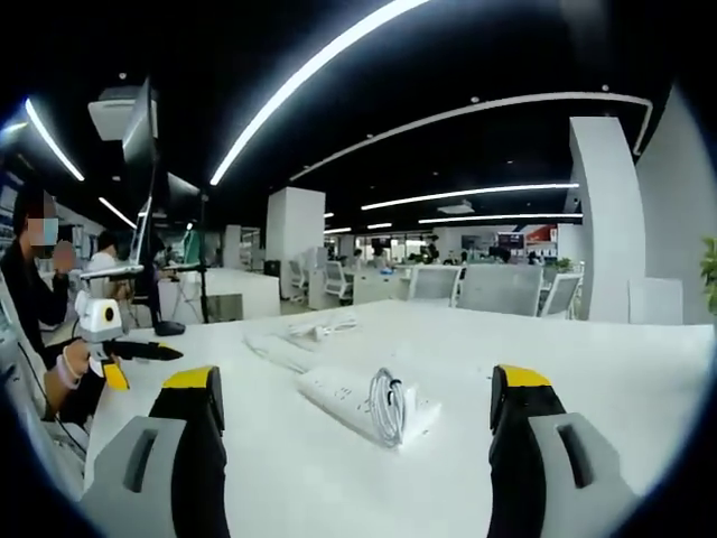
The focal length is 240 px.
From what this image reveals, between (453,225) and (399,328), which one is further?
(453,225)

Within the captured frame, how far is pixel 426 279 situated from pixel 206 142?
361.9cm

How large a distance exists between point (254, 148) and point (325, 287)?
8.485 ft

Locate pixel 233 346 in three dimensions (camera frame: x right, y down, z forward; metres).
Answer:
(-0.299, 0.193, 0.491)

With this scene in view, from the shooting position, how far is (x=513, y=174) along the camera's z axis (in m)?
3.26

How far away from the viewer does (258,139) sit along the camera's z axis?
2.98m

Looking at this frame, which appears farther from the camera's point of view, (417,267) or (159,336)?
(417,267)

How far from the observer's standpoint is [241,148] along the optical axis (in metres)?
2.80

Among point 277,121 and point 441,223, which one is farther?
point 441,223

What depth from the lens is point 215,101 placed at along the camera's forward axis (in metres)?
1.90

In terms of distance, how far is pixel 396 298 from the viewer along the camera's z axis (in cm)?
278.5

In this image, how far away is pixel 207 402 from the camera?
0.221 feet

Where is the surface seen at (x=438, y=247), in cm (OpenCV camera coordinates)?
(165.7, -40.8, 462.5)

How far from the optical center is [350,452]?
20.5 cm

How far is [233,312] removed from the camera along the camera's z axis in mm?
2145

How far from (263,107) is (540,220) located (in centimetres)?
508.2

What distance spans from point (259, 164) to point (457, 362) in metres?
4.42

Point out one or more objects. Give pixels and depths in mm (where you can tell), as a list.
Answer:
- power strip [362,402]: 270 mm
- coiled cord [389,407]
